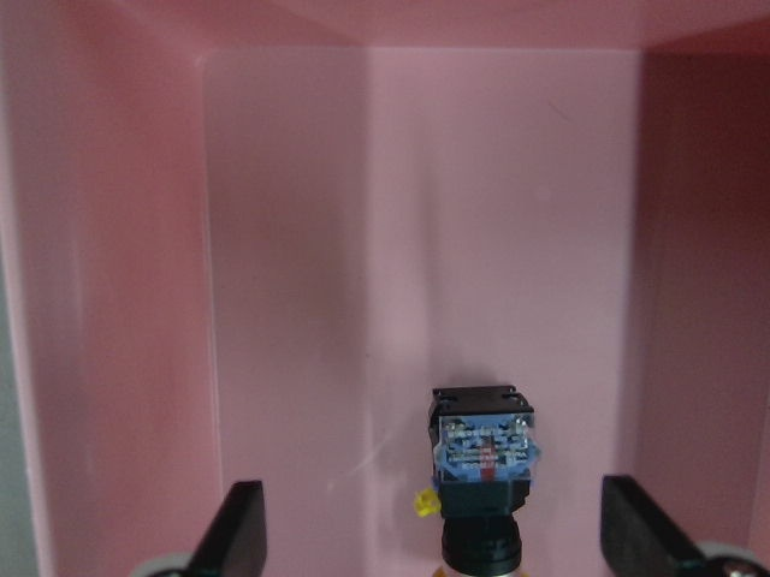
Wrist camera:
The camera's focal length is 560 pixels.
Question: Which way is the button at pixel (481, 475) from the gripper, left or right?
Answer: Easy: right.

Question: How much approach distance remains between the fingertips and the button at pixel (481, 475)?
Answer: Around 1.0 inches forward.

